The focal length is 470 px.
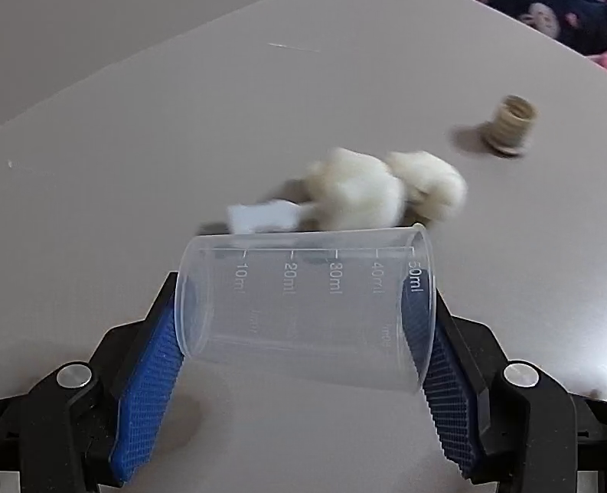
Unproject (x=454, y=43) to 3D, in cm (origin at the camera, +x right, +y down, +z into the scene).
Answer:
(12.1, -15.8, 33.5)

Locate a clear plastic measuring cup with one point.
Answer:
(305, 304)

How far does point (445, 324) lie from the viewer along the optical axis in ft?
0.307

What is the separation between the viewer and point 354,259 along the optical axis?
0.346ft

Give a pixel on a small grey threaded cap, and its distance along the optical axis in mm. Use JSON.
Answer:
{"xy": [510, 124], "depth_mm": 250}

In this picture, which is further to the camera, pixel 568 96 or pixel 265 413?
pixel 568 96

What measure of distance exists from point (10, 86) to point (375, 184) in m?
0.223

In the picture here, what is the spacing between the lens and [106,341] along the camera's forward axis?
9.1 cm

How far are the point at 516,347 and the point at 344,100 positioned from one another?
177mm

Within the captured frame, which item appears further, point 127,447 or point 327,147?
point 327,147

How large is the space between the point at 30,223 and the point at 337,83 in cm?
20.3

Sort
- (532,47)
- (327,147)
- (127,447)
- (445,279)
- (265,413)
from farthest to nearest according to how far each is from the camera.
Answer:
(532,47), (327,147), (445,279), (265,413), (127,447)

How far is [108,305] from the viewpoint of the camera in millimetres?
189

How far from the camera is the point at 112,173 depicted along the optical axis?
23.2 cm

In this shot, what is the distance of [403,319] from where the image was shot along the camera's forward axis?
98mm

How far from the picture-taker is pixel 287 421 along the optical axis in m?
0.169

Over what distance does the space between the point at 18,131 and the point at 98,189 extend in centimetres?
8.1

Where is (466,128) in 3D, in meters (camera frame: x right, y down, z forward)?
(0.101, -0.070, 0.273)

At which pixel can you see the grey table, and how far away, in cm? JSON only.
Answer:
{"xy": [67, 166], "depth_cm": 23.2}

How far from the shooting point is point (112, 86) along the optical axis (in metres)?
0.273
